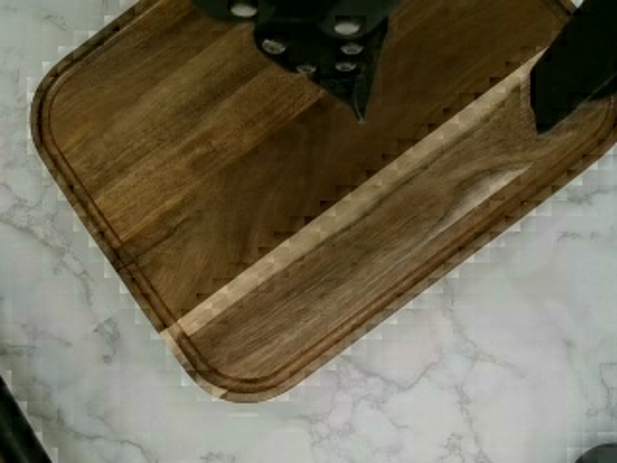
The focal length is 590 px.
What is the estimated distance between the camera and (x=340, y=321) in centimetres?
43.0

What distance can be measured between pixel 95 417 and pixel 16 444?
84 millimetres

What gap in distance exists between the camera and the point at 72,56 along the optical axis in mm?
482

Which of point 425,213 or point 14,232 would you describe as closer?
point 425,213

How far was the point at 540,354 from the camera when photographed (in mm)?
424

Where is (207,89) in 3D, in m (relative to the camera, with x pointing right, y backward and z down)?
(-0.078, -0.461, -0.109)

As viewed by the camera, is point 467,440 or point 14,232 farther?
point 14,232

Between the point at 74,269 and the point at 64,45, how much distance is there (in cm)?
18.1

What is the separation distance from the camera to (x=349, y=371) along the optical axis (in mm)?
438

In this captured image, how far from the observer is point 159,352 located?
0.455 metres

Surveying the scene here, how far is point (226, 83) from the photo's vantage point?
1.508 feet

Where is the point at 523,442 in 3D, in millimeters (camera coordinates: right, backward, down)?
(153, -419, 150)

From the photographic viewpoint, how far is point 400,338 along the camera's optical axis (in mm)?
436

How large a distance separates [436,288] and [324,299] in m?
0.084

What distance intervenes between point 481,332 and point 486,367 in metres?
0.025

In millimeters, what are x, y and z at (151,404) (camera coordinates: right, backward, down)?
(-117, -452, 128)

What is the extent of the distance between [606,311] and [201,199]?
0.308 metres

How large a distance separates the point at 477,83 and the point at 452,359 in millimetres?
205

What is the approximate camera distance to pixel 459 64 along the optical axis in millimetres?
442

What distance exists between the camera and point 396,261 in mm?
430
